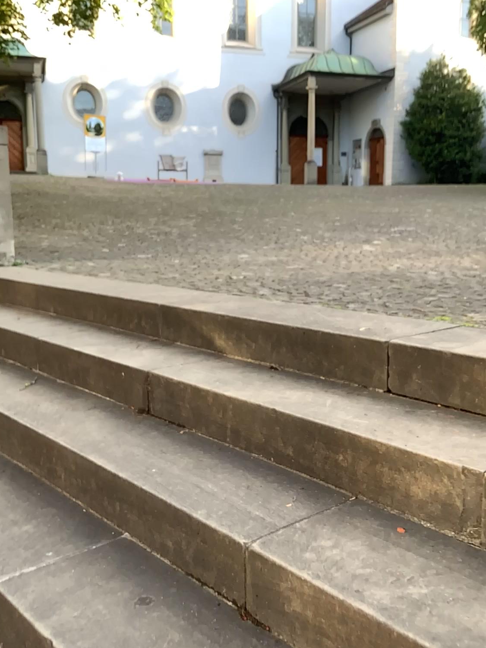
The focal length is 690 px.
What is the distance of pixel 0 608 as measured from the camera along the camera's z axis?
155cm

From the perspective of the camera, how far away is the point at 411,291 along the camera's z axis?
12.3ft

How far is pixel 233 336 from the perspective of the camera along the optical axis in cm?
243

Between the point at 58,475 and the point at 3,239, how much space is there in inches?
119

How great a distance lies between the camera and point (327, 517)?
4.87 ft

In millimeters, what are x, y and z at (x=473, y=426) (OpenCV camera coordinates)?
(542, 243, 1624)

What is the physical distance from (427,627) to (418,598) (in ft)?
0.25

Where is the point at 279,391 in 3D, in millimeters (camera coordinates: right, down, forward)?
(101, 188, 1937)

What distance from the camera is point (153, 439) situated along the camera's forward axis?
6.65 ft

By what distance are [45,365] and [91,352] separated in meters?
0.41

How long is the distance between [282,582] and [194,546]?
28cm

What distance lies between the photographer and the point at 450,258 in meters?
4.53

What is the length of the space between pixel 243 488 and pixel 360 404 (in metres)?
0.38

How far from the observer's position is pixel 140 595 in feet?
4.84

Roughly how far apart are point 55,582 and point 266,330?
107cm

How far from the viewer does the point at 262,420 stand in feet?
6.01

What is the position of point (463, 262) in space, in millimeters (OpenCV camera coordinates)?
(1422, -399, 4421)

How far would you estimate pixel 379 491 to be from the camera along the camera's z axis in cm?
153
